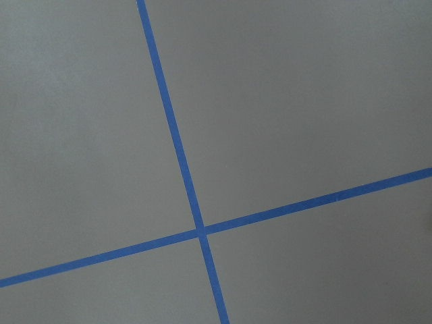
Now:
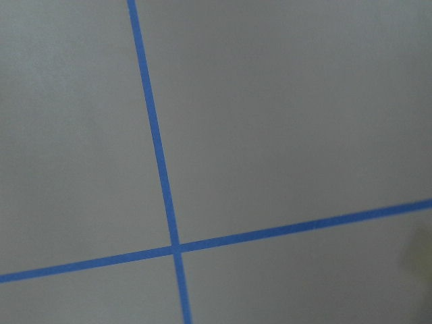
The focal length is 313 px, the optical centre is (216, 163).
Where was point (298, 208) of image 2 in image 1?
[319, 182]
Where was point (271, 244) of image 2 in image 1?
[295, 219]
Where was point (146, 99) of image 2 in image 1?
[159, 87]
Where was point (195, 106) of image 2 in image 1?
[208, 90]
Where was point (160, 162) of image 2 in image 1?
[178, 148]
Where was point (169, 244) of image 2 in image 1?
[193, 227]
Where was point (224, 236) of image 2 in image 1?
[248, 215]
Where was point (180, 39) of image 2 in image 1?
[189, 26]
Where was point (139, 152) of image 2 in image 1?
[157, 139]
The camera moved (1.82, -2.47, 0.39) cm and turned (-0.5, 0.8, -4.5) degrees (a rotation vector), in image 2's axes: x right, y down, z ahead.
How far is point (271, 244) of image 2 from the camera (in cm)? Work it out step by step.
Match in image 1: (295, 219)
Lens distortion: small
Corrected for the turn = (295, 219) rotated by (0.5, -0.8, 4.5) degrees = (286, 222)
Parallax in y = 222 - 244 = -22 px
Pixels from centre = 222 - 163 = 59 px
Depth = (focal length * move down - pixels from centre * move ahead) / parallax = (313 * (-2.47) - 59 * 0.39) / (-22) = (-773.11 - 23.01) / (-22) = -796.12 / (-22) = 36.2 cm
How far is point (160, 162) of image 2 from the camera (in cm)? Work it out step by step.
Match in image 1: (178, 148)
Lens distortion: small
Corrected for the turn = (178, 148) rotated by (0.5, -0.8, 4.5) degrees = (175, 142)
Parallax in y = 142 - 162 = -20 px
Pixels from centre = 142 - 163 = -21 px
Depth = (focal length * move down - pixels from centre * move ahead) / parallax = (313 * (-2.47) - (-21) * 0.39) / (-20) = (-773.11 - (-8.19)) / (-20) = -764.92 / (-20) = 38.2 cm
